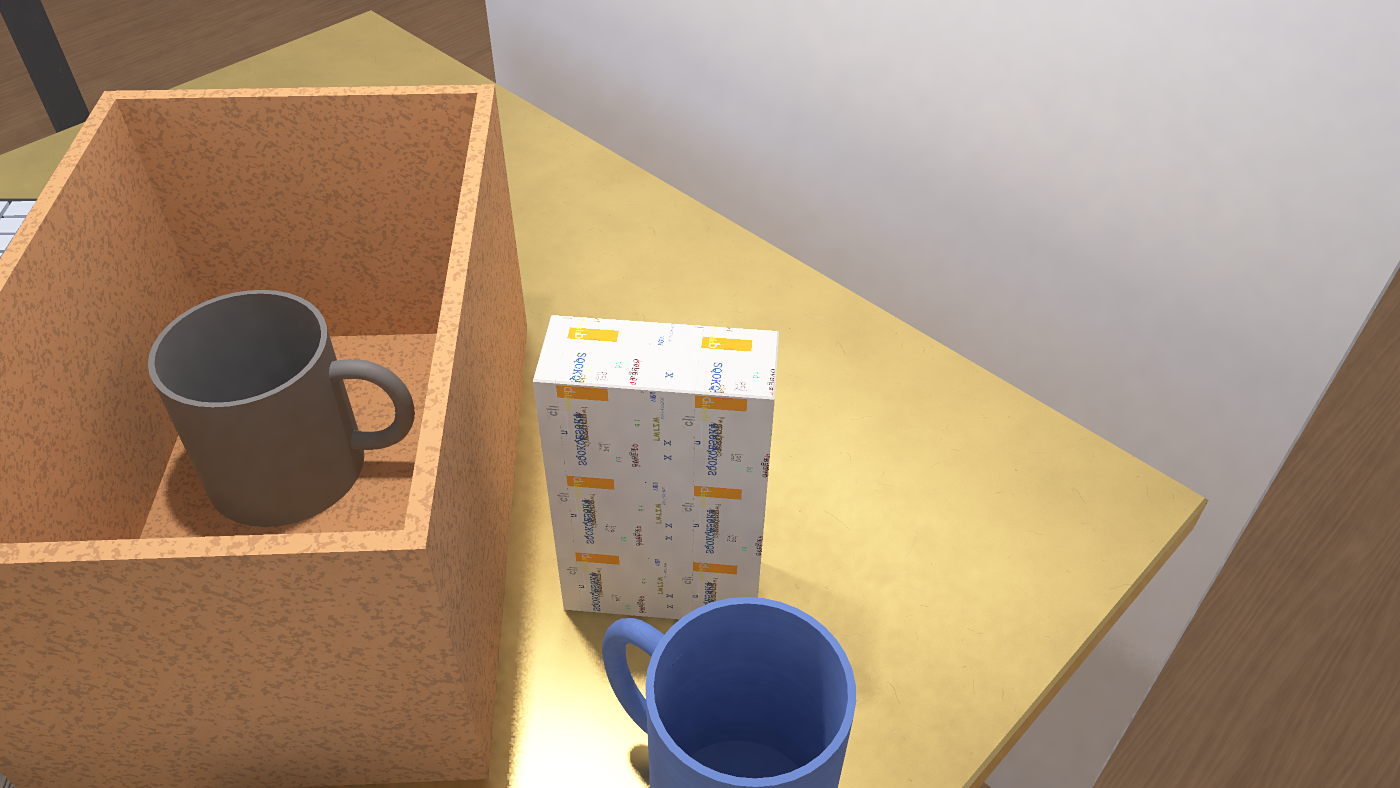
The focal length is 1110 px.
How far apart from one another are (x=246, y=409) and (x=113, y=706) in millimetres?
148

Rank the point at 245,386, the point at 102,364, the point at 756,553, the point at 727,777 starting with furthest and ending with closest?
the point at 245,386, the point at 102,364, the point at 756,553, the point at 727,777

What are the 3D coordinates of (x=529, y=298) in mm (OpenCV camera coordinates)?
(-111, -62, 721)

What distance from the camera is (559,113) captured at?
1106 mm

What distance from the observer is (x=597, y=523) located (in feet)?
1.643

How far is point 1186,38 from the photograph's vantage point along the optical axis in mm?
621

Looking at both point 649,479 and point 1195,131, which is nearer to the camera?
point 649,479

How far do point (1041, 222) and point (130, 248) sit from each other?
56.1 cm

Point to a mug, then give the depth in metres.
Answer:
[278, 430], 0.541 metres

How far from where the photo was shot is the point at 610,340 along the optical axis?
455 millimetres

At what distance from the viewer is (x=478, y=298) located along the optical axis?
1.652 ft

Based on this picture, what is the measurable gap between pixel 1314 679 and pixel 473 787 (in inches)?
45.07

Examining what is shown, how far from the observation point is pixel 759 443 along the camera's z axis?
453 mm

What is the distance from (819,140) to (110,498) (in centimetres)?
55.9

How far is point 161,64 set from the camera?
87.69 inches

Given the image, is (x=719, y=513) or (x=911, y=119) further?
(x=911, y=119)

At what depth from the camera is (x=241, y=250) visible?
638mm

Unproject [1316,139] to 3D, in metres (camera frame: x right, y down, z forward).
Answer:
(0.333, -0.138, 0.600)
